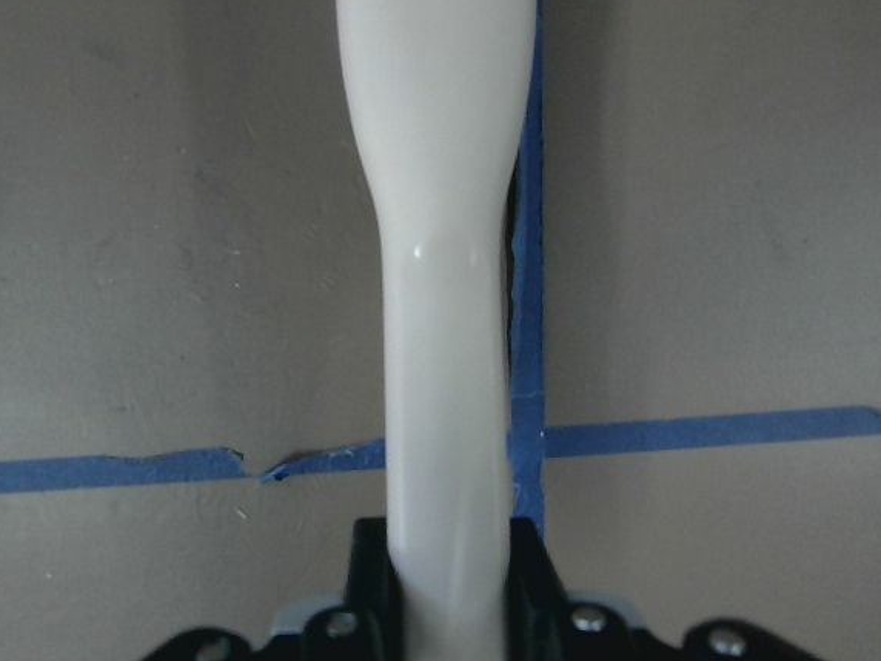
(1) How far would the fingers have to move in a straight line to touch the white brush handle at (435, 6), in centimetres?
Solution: 11.9 centimetres
